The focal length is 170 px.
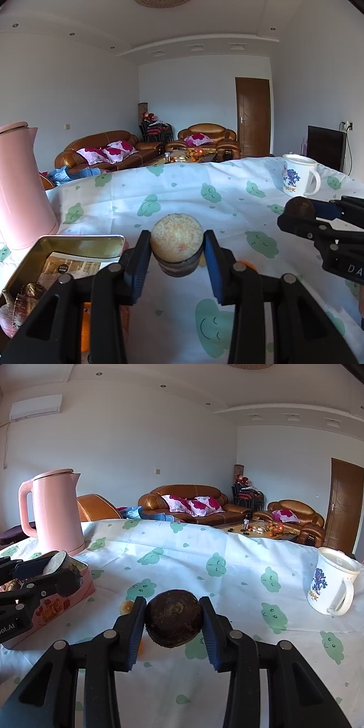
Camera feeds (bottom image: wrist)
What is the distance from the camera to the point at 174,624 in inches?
3.70

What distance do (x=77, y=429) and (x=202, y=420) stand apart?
8.763 ft

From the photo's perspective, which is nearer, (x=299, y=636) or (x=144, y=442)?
(x=299, y=636)

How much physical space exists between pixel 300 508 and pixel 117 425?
3.748m

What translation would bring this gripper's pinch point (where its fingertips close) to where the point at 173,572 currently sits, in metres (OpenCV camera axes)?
(-0.010, 0.008, 0.206)

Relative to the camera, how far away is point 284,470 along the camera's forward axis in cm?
330.6

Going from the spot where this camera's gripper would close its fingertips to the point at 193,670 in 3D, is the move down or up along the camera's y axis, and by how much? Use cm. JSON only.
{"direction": "down", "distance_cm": 8.5}

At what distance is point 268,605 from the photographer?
245mm

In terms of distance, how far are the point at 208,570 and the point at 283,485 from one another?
419.3 cm

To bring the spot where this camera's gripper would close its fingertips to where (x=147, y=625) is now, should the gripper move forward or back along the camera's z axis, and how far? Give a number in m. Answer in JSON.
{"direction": "back", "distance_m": 0.025}

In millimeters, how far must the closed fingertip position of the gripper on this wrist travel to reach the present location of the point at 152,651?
88

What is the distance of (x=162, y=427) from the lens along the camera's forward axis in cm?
260.7

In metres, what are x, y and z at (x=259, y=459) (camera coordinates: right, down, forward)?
(2.012, -2.248, 3.727)

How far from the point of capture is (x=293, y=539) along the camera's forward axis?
187.0 cm

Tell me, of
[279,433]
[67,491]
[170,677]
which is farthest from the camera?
[279,433]

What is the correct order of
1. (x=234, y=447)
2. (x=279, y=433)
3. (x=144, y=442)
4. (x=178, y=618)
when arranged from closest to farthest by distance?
(x=178, y=618) < (x=144, y=442) < (x=279, y=433) < (x=234, y=447)

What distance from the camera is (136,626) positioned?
0.275 ft

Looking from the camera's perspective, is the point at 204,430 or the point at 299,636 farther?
the point at 204,430

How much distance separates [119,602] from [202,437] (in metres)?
3.974

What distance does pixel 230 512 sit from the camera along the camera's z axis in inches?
125.60

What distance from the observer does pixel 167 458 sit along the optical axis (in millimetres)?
2893

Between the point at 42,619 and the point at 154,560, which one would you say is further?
the point at 154,560

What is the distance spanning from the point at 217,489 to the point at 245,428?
7.385 ft

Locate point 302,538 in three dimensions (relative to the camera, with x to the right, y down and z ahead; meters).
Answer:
(2.058, -0.165, 2.415)

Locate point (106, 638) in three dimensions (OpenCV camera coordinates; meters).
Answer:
(-0.035, 0.044, 0.068)

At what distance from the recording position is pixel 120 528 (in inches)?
18.01

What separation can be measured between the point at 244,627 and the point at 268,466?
451.8 cm
